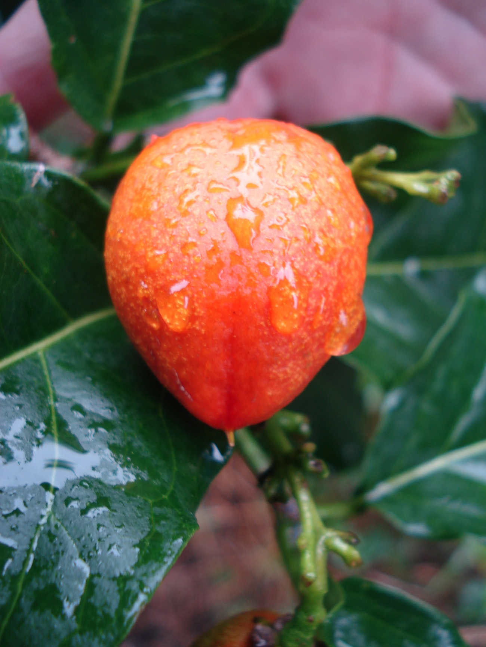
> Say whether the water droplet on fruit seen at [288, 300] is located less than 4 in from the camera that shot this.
Yes
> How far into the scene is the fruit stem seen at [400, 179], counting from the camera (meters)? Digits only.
0.064
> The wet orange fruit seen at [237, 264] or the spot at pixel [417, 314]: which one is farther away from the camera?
spot at pixel [417, 314]
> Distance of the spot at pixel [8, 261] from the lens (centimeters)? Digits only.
5.7
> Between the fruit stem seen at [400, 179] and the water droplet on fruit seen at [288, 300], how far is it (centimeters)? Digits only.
2.0
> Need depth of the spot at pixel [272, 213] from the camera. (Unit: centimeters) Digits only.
5.2
